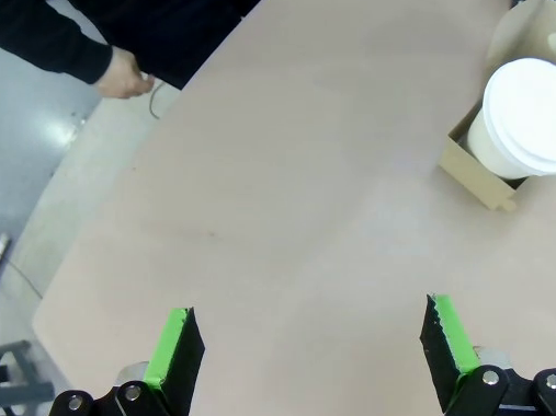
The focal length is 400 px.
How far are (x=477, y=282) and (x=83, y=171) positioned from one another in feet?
6.065

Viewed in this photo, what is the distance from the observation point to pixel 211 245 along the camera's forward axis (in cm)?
48.0

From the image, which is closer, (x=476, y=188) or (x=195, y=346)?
(x=195, y=346)

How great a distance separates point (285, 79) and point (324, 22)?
10.0 centimetres

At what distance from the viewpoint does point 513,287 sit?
36.9 cm

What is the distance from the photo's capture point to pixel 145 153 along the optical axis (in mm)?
535

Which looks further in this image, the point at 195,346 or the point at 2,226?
the point at 2,226

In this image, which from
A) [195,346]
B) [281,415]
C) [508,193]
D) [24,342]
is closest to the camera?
[195,346]

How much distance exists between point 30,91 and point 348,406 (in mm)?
2025

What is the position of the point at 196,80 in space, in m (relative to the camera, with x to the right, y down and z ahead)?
(-0.116, -0.180, 0.534)

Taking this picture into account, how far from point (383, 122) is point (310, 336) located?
10.26 inches

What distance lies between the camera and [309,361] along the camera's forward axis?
0.419 m

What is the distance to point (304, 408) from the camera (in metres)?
0.409

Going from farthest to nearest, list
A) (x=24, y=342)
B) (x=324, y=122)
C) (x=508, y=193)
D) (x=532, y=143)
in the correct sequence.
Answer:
(x=24, y=342) → (x=324, y=122) → (x=508, y=193) → (x=532, y=143)

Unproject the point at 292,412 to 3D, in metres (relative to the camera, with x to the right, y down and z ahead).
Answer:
(0.013, 0.233, 0.412)

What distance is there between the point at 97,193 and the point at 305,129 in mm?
1542

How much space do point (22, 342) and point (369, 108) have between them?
2.142 metres

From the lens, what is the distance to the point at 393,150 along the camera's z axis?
0.437m

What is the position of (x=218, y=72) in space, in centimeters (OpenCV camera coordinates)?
(-8.4, -18.7, 52.7)

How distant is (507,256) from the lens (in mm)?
377

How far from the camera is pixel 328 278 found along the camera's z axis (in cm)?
43.2

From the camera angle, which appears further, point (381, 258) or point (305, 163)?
point (305, 163)

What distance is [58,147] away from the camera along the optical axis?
1953mm
